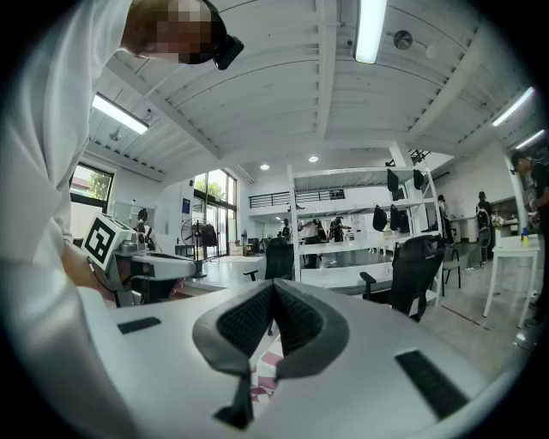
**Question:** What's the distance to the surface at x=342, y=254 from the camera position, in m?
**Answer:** 4.208 m

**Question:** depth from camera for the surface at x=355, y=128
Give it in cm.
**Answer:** 172.2 cm

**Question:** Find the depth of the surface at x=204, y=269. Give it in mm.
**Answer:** 3232 mm

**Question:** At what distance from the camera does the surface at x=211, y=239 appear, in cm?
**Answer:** 413.8 cm

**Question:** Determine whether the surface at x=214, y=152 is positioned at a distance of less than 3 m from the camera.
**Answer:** yes

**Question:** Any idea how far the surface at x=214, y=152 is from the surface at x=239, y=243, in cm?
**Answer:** 475.5 cm

